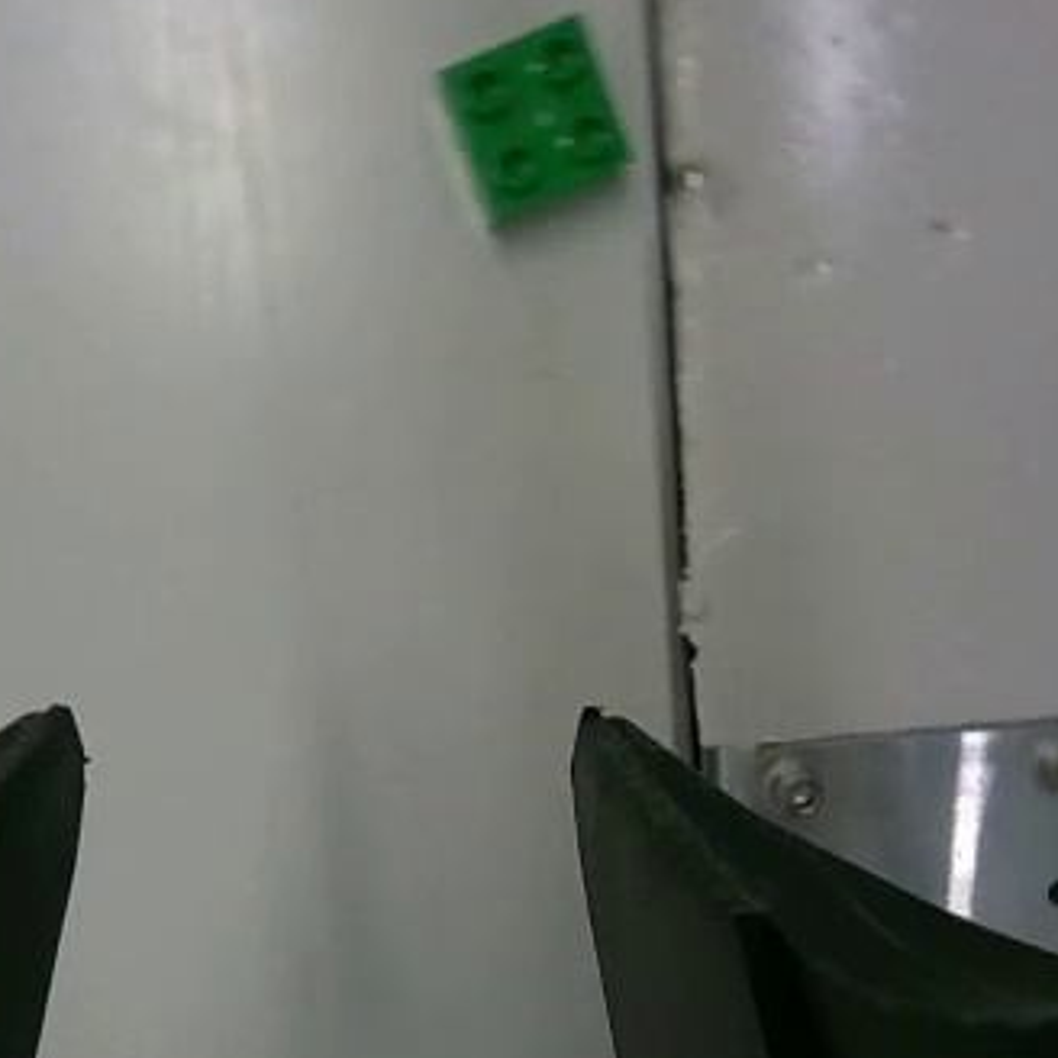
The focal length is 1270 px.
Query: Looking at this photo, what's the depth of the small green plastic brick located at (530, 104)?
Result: 25.2 cm.
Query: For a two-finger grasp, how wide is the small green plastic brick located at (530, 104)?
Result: 3.0 cm.
